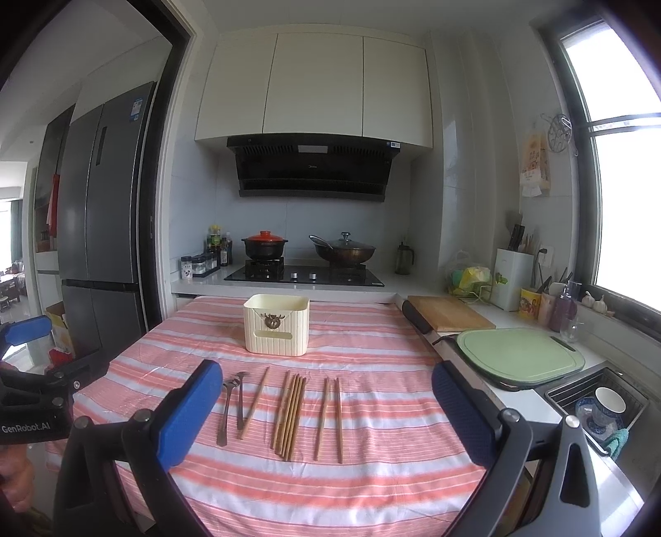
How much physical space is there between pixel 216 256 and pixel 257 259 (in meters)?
0.295

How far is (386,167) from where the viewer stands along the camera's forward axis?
51.37 inches

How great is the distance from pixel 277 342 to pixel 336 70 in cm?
135.6

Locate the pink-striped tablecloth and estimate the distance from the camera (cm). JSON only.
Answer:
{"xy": [372, 347], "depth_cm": 69.2}

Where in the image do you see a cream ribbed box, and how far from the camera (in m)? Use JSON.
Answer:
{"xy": [277, 324], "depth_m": 0.606}

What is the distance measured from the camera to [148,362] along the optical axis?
0.498 metres

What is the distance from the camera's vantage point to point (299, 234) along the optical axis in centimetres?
157.9

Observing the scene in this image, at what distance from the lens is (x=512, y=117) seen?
2.546 ft

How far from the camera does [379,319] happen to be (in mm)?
907

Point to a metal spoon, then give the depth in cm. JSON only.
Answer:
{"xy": [224, 413], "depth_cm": 39.4}

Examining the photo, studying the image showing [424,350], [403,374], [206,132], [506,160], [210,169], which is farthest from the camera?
[210,169]

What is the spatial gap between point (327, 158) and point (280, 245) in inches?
21.79

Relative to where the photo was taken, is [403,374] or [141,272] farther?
[141,272]

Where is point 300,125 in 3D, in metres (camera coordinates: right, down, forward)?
(-0.130, -0.790, 1.071)

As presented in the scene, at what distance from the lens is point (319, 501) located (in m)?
0.237

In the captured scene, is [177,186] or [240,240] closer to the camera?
[177,186]

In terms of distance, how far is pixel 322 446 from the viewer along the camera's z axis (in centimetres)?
34.5

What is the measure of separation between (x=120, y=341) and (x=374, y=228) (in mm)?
1679

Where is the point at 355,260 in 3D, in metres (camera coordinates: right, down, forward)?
(0.145, -0.125, 1.247)

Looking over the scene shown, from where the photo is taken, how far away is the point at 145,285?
96.0 centimetres
